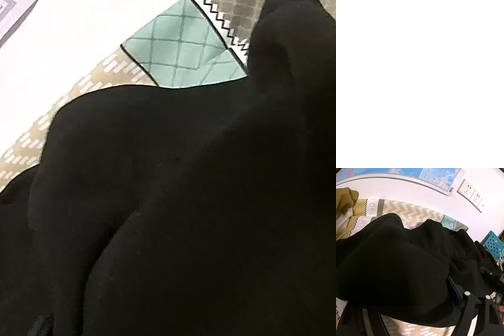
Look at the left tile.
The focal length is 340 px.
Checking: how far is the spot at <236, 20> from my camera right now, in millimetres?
Roughly 301 mm.
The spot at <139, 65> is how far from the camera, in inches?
About 13.1 in from the camera.
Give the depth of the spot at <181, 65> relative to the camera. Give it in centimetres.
The camera is 32.5 cm from the spot at <181, 65>.
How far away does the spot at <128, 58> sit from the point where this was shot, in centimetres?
Somewhere near 33.1 cm.
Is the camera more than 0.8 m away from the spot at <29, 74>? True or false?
False
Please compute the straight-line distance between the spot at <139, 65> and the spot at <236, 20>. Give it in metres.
About 0.104 m apart.
